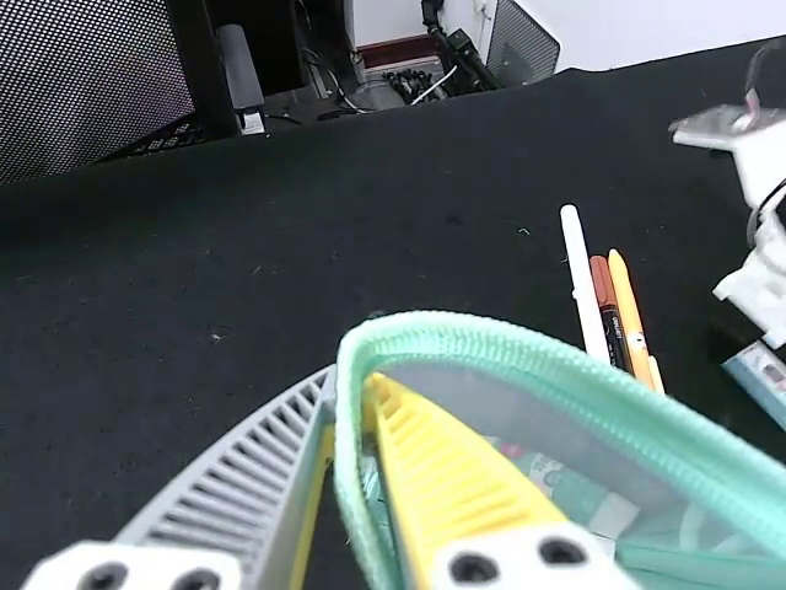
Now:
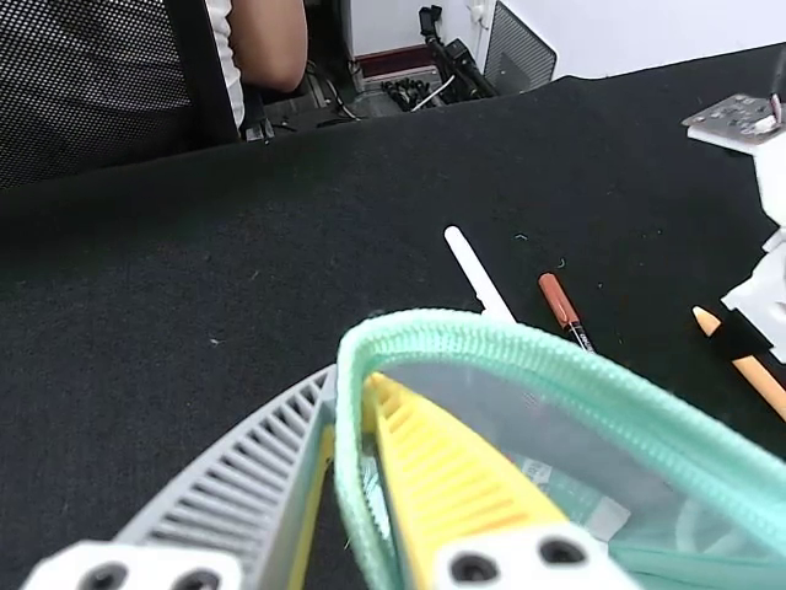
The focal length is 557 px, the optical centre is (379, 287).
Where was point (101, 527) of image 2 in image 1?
[106, 523]
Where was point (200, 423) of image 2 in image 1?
[203, 419]
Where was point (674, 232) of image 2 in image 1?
[679, 227]
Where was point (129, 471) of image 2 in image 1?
[132, 467]
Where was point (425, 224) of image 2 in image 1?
[428, 219]
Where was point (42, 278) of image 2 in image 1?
[43, 273]
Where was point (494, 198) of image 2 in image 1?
[497, 192]
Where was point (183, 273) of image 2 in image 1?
[185, 268]
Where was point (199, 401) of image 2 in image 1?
[202, 397]
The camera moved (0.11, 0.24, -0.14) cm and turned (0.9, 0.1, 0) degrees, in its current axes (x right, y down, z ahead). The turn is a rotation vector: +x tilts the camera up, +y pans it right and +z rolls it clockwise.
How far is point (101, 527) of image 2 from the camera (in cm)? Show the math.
In image 1: (106, 523)
Lens distortion: small
With the camera's turn undone = (106, 523) rotated by (-0.9, -0.1, 0) degrees = (103, 534)
Parallax in y = 534 - 527 = 7 px, too small to triangulate
Depth ≈ 27.1 cm
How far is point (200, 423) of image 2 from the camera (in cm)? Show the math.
In image 1: (203, 419)
Lens distortion: small
With the camera's turn undone = (203, 419) rotated by (-0.9, -0.1, 0) degrees = (201, 428)
Parallax in y = 428 - 423 = 5 px, too small to triangulate
Depth ≈ 29.4 cm
